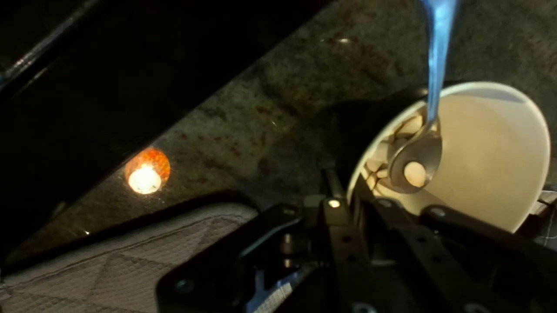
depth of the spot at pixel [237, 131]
20.5cm.

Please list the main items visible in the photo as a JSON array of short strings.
["white bowl", "spoon", "pale round pieces", "small glowing orange object", "quilted grey fabric item", "dark stone-like countertop", "black gripper"]

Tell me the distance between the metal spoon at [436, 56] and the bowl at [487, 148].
8.4cm.

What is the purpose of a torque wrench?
A torque wrench is used to tighten a fastener to a specified torque.

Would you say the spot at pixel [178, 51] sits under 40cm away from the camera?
Yes.

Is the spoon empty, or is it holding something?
Holding a pale, round piece

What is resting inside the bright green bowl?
The bowl is white, not green; it holds pale pieces and a spoon.

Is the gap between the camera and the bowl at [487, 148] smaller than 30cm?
Yes.

